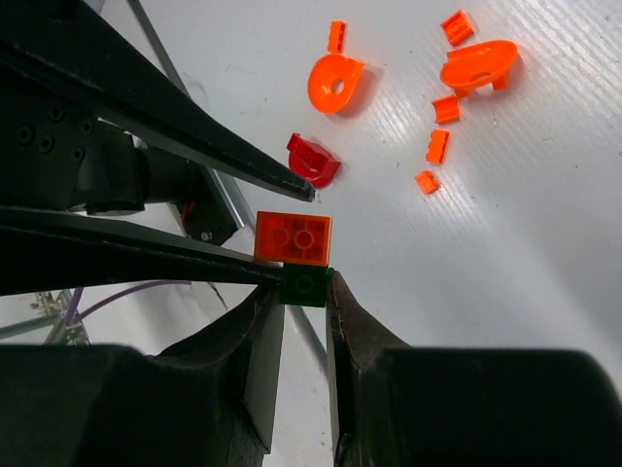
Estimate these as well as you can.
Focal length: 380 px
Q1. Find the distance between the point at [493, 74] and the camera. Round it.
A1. ~24 centimeters

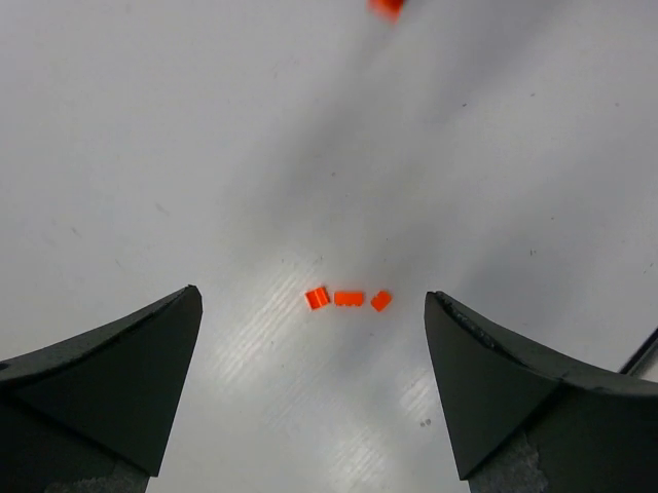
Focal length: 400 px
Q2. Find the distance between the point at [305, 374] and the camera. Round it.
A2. ~34 centimeters

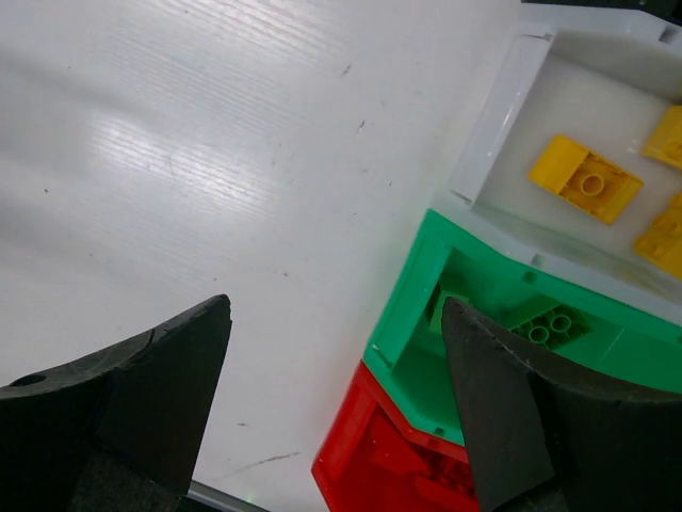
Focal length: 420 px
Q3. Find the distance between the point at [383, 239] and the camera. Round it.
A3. ~30 centimeters

